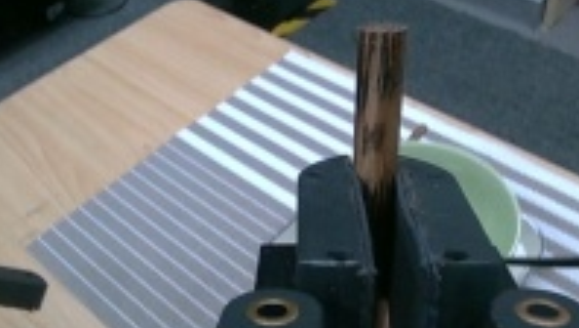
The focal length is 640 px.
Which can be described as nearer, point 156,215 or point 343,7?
point 156,215

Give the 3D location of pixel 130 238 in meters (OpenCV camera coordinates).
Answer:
(-0.117, 0.055, 0.475)

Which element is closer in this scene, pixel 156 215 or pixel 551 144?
pixel 156 215

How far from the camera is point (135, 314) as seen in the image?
0.428 m

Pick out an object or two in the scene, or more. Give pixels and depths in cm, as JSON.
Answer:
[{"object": "striped mat", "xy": [197, 215], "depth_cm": 48.4}, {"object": "upright brown chopstick", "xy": [378, 112], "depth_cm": 9.4}]

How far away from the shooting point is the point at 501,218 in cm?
38.2

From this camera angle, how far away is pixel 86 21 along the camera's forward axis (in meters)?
1.782

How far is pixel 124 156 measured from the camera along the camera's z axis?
0.539m

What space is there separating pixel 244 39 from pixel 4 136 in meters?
0.241

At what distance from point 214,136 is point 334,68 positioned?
0.437ft

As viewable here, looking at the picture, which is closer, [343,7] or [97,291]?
[97,291]

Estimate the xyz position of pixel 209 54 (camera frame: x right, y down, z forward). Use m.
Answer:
(-0.079, -0.108, 0.632)

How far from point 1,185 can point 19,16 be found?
1259 millimetres

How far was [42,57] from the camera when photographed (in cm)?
168.1

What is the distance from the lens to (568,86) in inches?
56.29

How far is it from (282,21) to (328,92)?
1204 millimetres

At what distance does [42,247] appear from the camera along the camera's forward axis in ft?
1.569

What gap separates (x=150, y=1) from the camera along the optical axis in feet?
5.992
